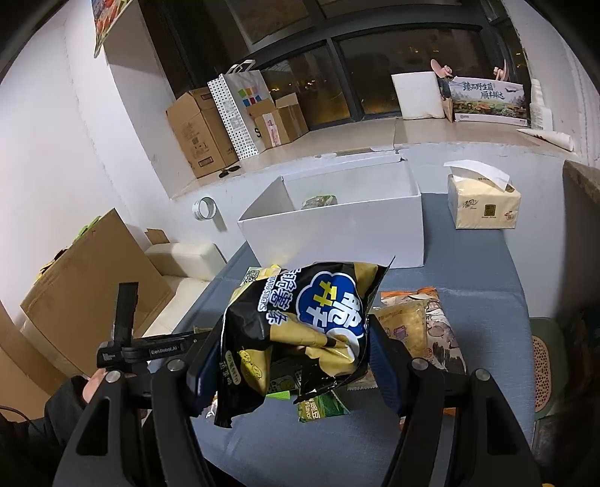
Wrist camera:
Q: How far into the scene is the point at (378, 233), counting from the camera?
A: 30.3 cm, roughly.
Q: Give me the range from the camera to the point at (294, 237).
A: It's about 35.5 cm away.
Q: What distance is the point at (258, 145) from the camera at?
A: 87.9 cm or so.
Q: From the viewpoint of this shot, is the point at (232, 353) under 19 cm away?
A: yes
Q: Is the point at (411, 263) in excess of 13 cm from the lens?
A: yes
